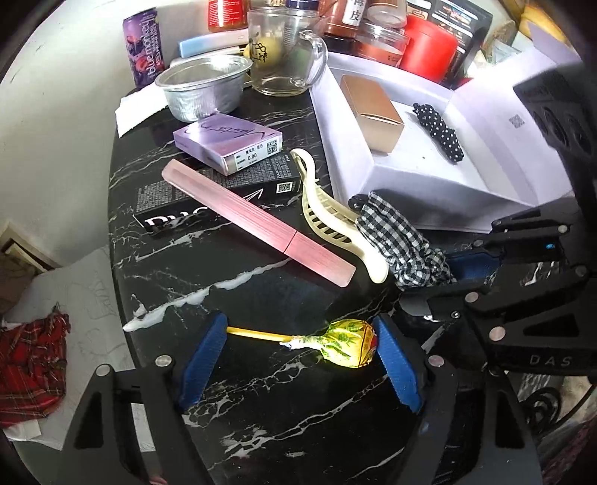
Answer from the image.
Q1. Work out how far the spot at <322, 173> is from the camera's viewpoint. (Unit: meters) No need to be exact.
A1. It's roughly 0.18 meters from the lens.

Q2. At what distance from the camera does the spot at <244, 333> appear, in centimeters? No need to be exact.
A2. It's roughly 12 centimeters from the lens.

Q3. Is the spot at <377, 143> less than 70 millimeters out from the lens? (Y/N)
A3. N.

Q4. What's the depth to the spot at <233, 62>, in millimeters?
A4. Depth: 178 millimeters.

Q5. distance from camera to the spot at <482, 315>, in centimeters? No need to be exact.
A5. Its depth is about 7 centimeters.

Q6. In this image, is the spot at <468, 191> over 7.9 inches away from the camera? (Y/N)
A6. N.

